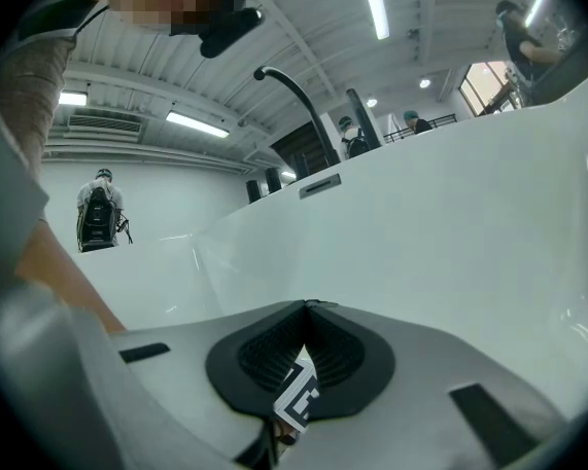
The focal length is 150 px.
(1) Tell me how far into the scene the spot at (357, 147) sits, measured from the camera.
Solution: 151.4 cm
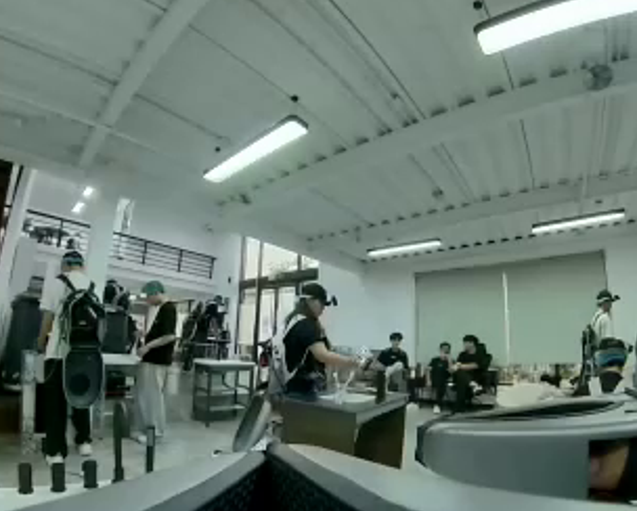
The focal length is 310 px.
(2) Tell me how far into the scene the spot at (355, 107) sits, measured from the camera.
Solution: 250.4 cm
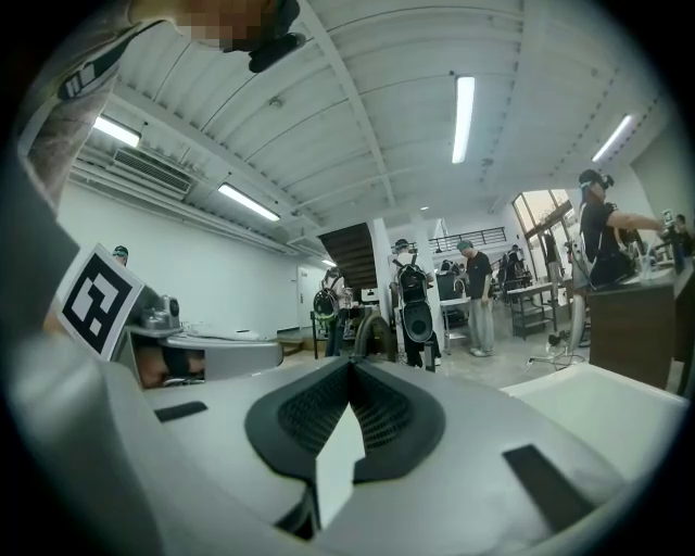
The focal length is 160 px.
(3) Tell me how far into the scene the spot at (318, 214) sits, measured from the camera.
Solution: 346.8 cm
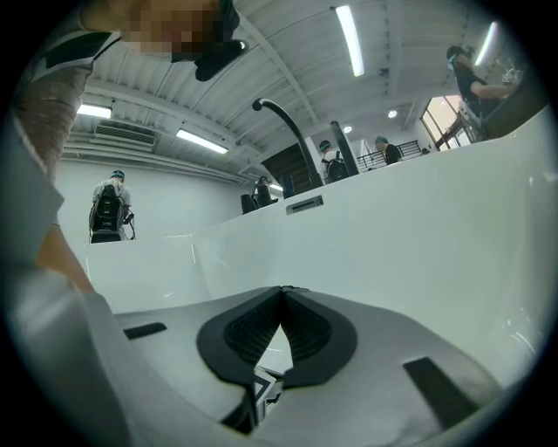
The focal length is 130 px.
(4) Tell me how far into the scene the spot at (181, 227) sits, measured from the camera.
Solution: 283.2 cm
